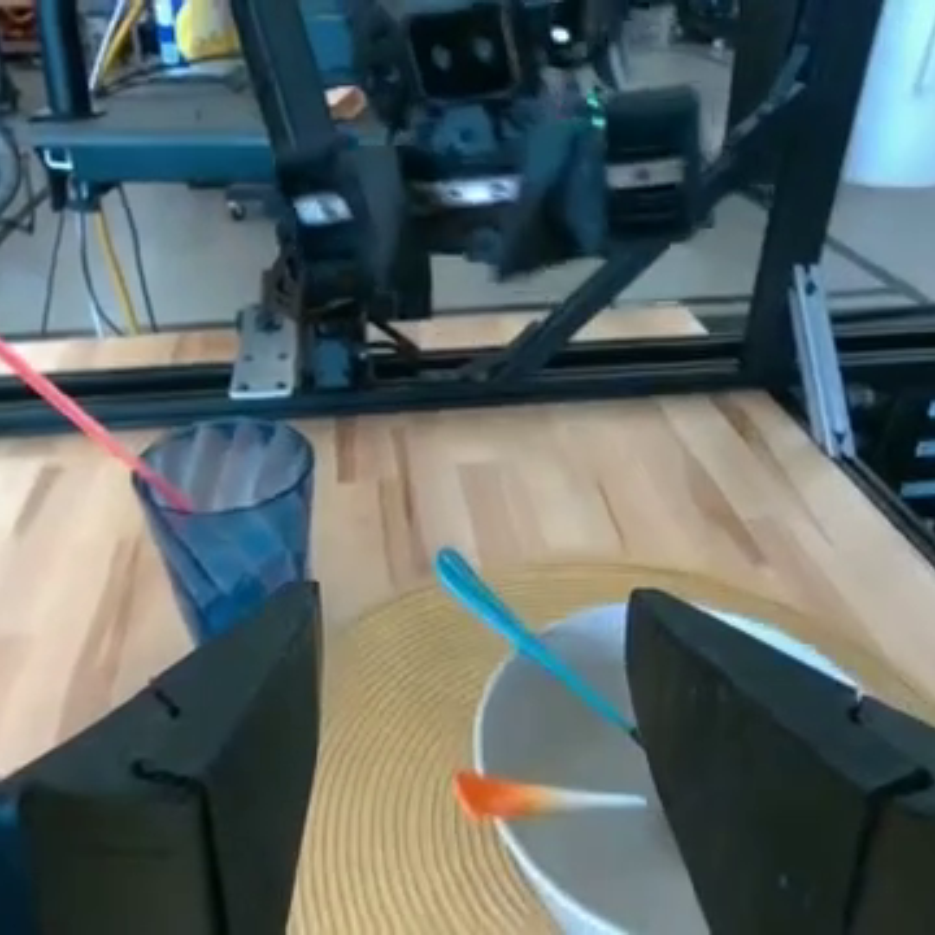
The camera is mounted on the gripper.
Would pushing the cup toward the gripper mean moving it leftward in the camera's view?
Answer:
no
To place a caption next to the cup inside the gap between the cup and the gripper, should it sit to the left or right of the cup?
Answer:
right
